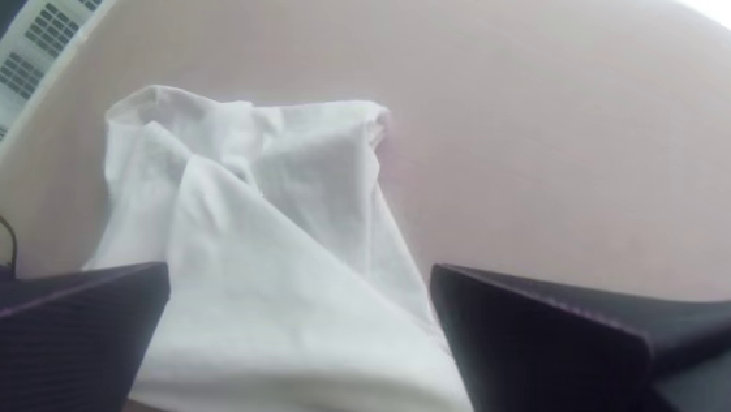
real distance the spot at (395, 356) to the spot at (659, 117): 264 millimetres
lens-to-spot at (517, 408) distance: 76 millimetres
distance from camera to the spot at (163, 131): 416 millimetres
more remote of the spot at (373, 350) and the spot at (381, 138): The spot at (381, 138)
depth to the spot at (395, 356): 296 millimetres
the spot at (517, 408) to the spot at (471, 223) dist: 243 millimetres
the spot at (471, 223) depth from viewpoint: 314 millimetres
